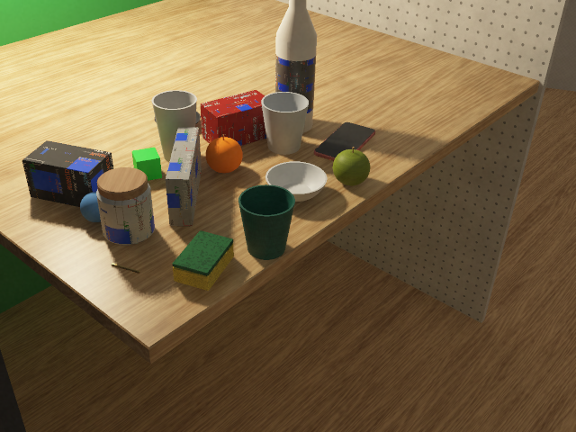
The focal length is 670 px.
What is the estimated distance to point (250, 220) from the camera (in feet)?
3.133

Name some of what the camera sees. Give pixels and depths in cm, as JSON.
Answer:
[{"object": "phone", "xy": [344, 140], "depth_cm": 128.9}, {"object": "cup", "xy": [284, 123], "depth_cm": 120.9}]

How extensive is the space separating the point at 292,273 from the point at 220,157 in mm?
1056

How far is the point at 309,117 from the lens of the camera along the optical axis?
131.9cm

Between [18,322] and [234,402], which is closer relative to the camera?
[234,402]

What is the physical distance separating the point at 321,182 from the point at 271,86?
1.437 ft

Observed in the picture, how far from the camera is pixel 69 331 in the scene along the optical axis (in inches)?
75.99

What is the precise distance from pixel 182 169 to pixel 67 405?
0.964 metres

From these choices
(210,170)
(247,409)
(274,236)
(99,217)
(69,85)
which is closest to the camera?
(274,236)

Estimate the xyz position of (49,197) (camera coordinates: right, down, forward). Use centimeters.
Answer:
(-39.1, -3.0, 110.7)

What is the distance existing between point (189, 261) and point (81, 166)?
0.884 ft

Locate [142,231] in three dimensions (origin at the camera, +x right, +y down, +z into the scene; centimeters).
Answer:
(-21.8, 2.4, 101.3)

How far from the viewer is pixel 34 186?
1.104m

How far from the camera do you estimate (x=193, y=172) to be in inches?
41.95

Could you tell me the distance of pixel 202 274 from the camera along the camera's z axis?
92.4cm

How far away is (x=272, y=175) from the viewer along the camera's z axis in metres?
1.150

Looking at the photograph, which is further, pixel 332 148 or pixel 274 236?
pixel 332 148

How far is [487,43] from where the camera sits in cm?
161.2
